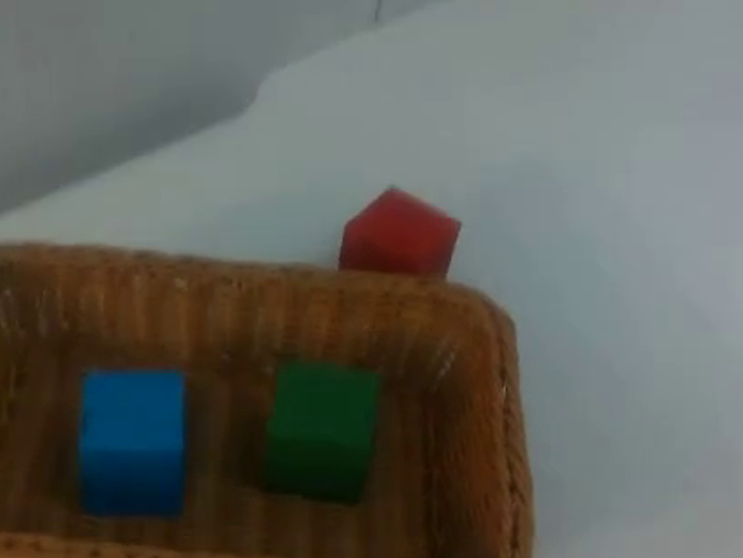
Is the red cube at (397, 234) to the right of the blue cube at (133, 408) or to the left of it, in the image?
right

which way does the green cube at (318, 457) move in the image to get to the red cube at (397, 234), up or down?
up

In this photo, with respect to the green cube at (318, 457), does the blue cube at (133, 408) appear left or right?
left

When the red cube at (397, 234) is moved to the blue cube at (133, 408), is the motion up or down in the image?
down

